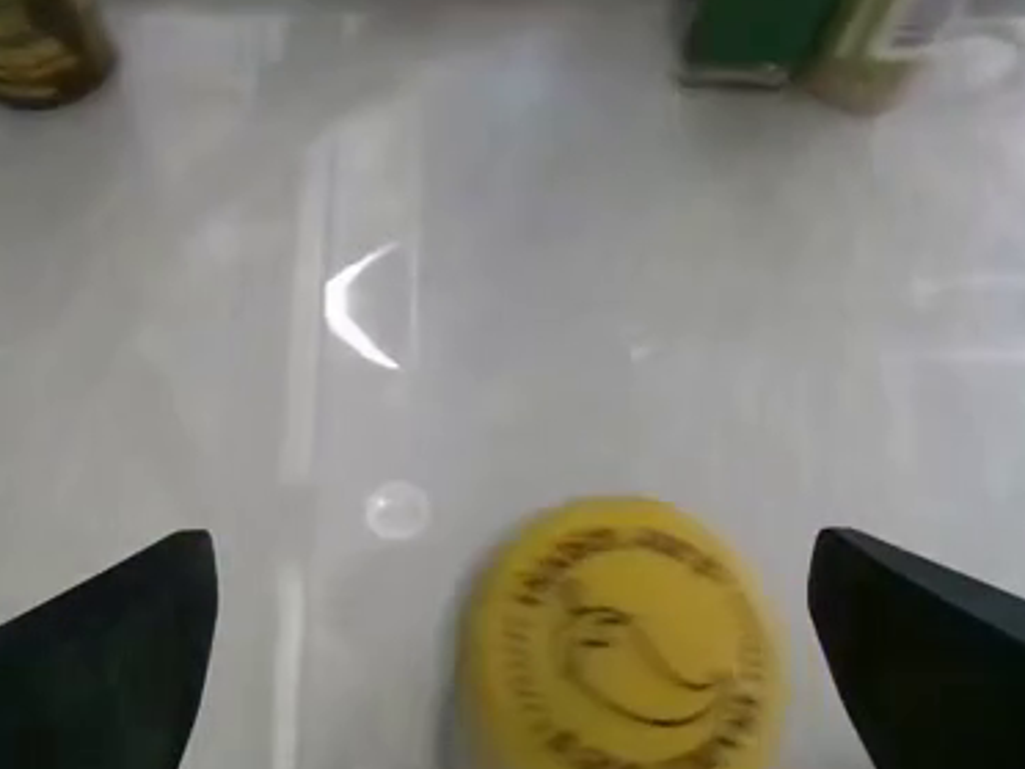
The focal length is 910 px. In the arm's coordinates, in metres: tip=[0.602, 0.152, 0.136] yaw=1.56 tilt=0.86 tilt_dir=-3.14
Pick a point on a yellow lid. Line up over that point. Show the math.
Yellow lid: at (624, 676)
Going straight down, the gripper lands at: (523, 639)
Offset right in the image ≈ 0.014 m
Offset up in the image ≈ -0.006 m
Image right, in the arm's axes = (cos(yaw), sin(yaw)) = (cos(1.56), sin(1.56)) = (0.011, 1.000)
Image up, in the arm's axes = (-sin(yaw), cos(yaw)) = (-1.000, 0.011)
Move = offset right · image right + offset up · image up = 0.014 · (0.011, 1.000) + (-0.006) · (-1.000, 0.011) = (0.006, 0.014) m
Target = tip + move = (0.602, 0.152) + (0.006, 0.014) = (0.608, 0.166) m
Length of the move = √(0.006² + 0.014²) = 0.015 m
Lined up to begin with (within 0.02 m)? 0.015 < 0.02, so yes
